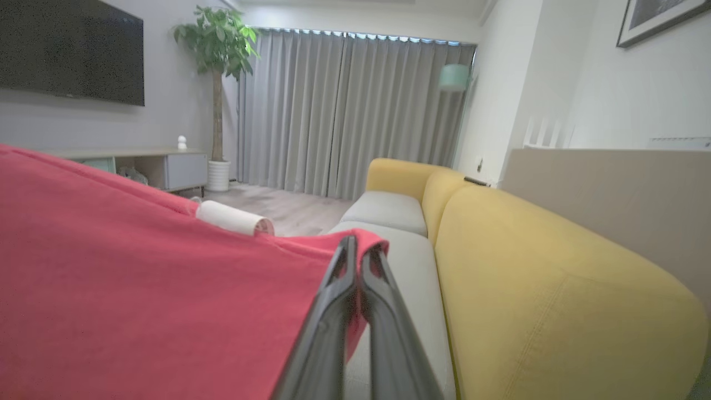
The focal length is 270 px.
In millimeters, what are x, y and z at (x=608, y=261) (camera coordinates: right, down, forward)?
(422, 66, 442)

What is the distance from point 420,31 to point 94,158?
3.338 meters

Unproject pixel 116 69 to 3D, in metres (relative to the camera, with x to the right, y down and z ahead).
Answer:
(-1.874, -1.191, 2.046)

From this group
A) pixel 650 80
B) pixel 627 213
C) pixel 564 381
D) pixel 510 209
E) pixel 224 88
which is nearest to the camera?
pixel 564 381

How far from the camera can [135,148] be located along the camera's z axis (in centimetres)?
236.3

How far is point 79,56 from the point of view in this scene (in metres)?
1.780

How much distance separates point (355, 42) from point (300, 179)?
6.040ft

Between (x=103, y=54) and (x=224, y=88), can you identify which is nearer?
(x=103, y=54)

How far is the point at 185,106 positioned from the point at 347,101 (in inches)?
72.03

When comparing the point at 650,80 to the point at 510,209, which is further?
the point at 650,80

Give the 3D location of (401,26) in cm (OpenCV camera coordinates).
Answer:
(52.3, -226.2, 311.4)

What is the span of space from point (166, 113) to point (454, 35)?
3.186 m

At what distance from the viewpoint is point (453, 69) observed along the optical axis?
8.740ft

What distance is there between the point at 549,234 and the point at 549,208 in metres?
0.544

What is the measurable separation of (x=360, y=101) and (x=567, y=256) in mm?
3360

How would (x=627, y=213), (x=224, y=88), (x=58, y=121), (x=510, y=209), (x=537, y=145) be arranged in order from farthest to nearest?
1. (x=224, y=88)
2. (x=58, y=121)
3. (x=537, y=145)
4. (x=510, y=209)
5. (x=627, y=213)

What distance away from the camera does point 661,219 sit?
542 millimetres

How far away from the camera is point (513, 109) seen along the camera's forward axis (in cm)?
153.6

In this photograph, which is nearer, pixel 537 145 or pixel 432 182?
pixel 537 145

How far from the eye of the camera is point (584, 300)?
415 mm

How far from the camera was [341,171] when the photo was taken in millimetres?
3675

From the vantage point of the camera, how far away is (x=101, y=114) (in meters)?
2.084

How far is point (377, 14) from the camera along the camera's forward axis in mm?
3124
